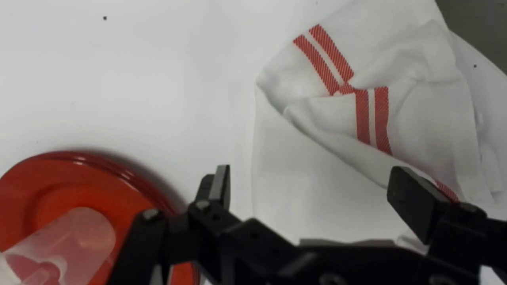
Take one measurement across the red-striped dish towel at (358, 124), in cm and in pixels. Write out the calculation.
Physical span ≈ 18.5 cm
Endpoints: (253, 161), (467, 86)
Span in the image = √((467 − 253)² + (161 − 86)²) = 227 px
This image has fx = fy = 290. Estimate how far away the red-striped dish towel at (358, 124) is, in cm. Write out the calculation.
Depth = focal length × physical span ÷ span in the image = 290 × 18.5 ÷ 227 = 23.6 cm
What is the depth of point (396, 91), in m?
0.23
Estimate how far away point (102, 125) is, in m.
0.31
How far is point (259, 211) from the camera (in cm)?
30.7
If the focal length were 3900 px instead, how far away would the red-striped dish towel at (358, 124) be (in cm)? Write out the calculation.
Depth = focal length × physical span ÷ span in the image = 3900 × 18.5 ÷ 227 = 317.8 cm
